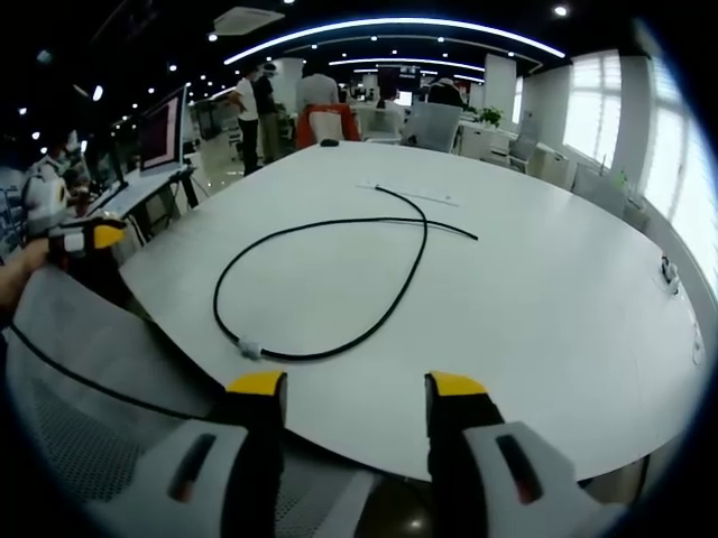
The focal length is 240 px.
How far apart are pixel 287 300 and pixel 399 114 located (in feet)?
8.01

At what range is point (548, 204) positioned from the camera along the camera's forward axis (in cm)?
60.9

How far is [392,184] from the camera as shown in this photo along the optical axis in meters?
0.64

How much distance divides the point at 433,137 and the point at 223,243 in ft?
4.60

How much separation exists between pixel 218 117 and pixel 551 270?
631.9 centimetres

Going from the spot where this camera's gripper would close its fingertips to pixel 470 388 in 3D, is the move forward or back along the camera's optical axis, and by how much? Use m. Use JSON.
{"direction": "back", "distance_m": 0.039}

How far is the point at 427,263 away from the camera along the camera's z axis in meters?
0.38

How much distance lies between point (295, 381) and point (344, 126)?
2.53 meters

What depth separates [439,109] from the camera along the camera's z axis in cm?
123.0

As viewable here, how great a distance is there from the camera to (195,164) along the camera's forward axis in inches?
62.19

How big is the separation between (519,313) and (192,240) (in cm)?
67.9

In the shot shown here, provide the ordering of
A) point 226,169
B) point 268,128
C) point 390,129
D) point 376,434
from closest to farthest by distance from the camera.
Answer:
point 376,434 → point 390,129 → point 268,128 → point 226,169

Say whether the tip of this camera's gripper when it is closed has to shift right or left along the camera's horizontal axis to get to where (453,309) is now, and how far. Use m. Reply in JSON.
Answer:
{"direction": "right", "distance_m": 0.128}

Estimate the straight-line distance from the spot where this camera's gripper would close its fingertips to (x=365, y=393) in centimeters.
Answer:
12.2

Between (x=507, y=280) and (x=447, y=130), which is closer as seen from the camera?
(x=507, y=280)

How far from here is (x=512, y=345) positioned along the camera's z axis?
10.06 inches

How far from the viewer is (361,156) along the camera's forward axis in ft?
2.91

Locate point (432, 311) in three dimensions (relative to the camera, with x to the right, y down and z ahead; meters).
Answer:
(0.101, 0.054, 0.308)

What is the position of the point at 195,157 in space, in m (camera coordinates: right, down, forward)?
(-1.449, -1.014, 1.551)

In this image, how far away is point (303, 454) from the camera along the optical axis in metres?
0.17

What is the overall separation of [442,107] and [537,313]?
149.2cm

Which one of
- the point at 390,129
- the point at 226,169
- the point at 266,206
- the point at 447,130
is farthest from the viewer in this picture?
the point at 226,169

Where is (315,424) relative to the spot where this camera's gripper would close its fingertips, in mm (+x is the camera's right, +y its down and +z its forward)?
(-48, 94, 76)

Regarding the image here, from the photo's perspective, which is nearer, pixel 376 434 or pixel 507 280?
pixel 376 434

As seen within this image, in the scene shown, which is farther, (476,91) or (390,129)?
(476,91)

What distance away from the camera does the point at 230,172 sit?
336.1cm

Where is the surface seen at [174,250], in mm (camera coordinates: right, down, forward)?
(-439, -50, 436)
